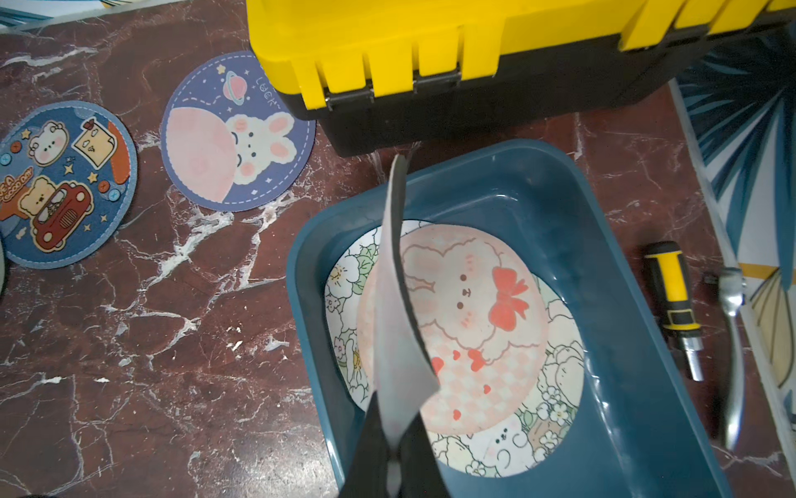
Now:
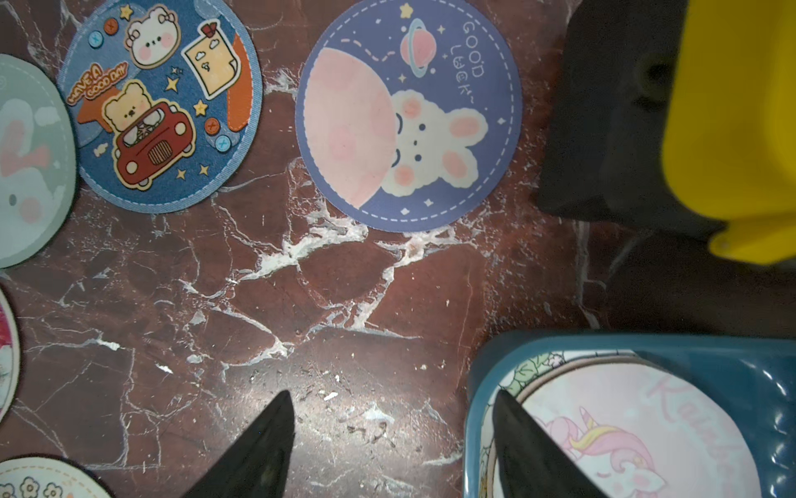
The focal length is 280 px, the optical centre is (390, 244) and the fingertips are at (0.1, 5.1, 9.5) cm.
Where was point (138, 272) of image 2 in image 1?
[67, 313]
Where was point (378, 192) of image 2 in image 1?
[232, 186]
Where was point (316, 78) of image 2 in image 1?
[172, 129]
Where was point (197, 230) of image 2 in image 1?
[108, 263]
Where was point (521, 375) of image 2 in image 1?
[364, 269]
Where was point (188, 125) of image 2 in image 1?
[85, 192]
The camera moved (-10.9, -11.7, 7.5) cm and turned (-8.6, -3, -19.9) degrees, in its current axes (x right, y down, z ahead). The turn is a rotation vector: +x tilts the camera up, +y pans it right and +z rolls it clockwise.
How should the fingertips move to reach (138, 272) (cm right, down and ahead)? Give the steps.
Same point in image 1: (67, 313)
Lens distortion: small
With the camera's turn undone = (67, 313) rotated by (8.6, 3, 19.9) degrees = (101, 163)
Disparity in y = 163 − 272 = -109 px
Pixels from centre = 163 − 244 = -81 px
Depth = (focal length × move down − pixels from centre × move ahead) ÷ disparity = (280 × (-11.7) − (-81) × 7.5) ÷ (-109) = (-3276 − (-607.5)) ÷ (-109) = -2668.5 ÷ (-109) = 24.5 cm
Right of the camera ≈ -22.1 cm
Down from the camera ≈ 2.3 cm
Offset = (right, down, depth) − fingertips = (-22.1, 2.3, 24.5) − (0.1, 5.1, 9.5) = (-22.2, -2.8, 15.0) cm
Would closing now pinch that exact spot? no
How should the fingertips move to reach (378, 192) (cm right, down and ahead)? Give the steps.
Same point in image 1: (232, 186)
Lens distortion: small
With the camera's turn undone = (232, 186) rotated by (8.6, 3, 19.9) degrees = (279, 93)
Disparity in x = 279 − 378 = -99 px
Pixels from centre = 279 − 390 = -111 px
Depth = (focal length × move right − pixels from centre × move ahead) ÷ disparity = (280 × (-10.9) − (-111) × 7.5) ÷ (-99) = (-3052 − (-832.5)) ÷ (-99) = -2219.5 ÷ (-99) = 22.4 cm
Right of the camera ≈ -1.0 cm
Down from the camera ≈ -3.9 cm
Offset = (right, down, depth) − fingertips = (-1.0, -3.9, 22.4) − (0.1, 5.1, 9.5) = (-1.1, -9.0, 12.9) cm
Would closing now pinch that exact spot? no
